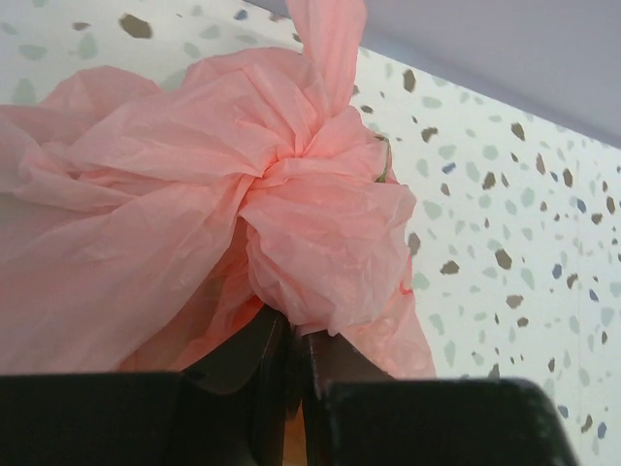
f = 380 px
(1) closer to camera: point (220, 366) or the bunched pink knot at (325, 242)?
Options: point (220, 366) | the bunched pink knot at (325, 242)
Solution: point (220, 366)
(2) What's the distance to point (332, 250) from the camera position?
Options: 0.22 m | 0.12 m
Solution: 0.12 m
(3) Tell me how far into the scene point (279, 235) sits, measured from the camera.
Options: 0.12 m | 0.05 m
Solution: 0.12 m
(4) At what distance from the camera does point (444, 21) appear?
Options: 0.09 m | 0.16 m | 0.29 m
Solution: 0.29 m
